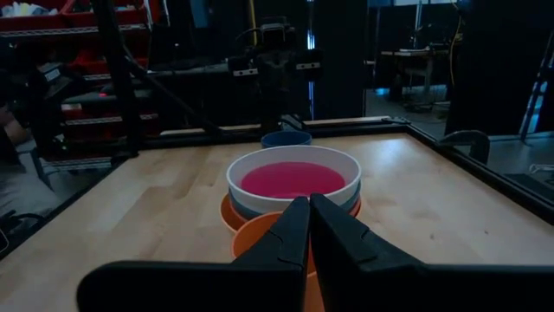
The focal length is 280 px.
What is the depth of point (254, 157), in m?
0.37
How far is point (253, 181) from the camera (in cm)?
35.1
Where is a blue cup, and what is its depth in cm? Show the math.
Location: (281, 138)
Edges: (261, 140), (310, 137)
Span in the image = √((310 - 261)² + (140 - 137)²) = 49 px
True span ≈ 8.2 cm
Depth = focal length · true span / span in the image = 280 · 8.2 / 49 = 46.9 cm
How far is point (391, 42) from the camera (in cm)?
468.6
